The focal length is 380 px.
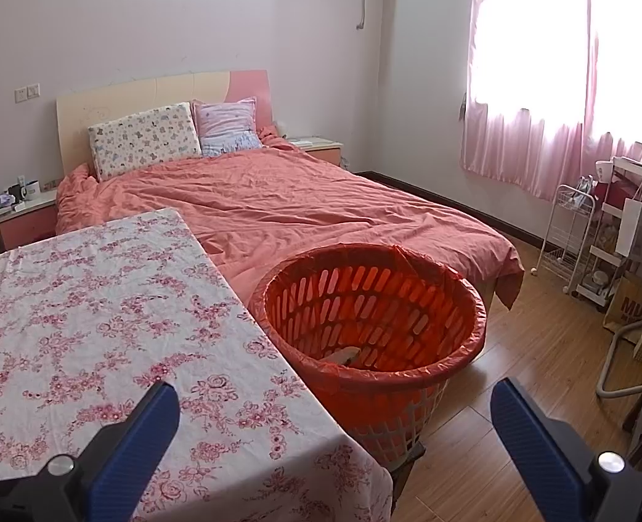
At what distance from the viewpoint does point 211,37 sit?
2279 mm

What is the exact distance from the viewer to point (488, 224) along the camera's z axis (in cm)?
268.3

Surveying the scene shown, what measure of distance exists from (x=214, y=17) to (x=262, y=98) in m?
0.733

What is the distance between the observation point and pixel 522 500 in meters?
0.822

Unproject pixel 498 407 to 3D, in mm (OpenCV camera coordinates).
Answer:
(54, 44, 101)

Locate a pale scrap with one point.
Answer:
(344, 355)

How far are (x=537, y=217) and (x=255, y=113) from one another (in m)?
2.112

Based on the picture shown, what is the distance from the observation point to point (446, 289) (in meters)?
0.513

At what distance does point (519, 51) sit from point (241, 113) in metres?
1.953

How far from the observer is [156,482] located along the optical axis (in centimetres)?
22.0

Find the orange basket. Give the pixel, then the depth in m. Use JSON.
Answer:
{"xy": [376, 311], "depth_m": 0.609}

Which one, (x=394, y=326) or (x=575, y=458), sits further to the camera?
(x=394, y=326)

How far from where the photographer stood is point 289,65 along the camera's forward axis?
106.79 inches

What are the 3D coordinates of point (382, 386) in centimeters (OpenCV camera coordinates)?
(5.7, 11.6, 33.6)

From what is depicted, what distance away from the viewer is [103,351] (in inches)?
13.35

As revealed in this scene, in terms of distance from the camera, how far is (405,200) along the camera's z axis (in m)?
1.582

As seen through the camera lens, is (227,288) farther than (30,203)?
No

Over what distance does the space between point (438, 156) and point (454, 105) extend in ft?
1.488

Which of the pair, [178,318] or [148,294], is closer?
[178,318]
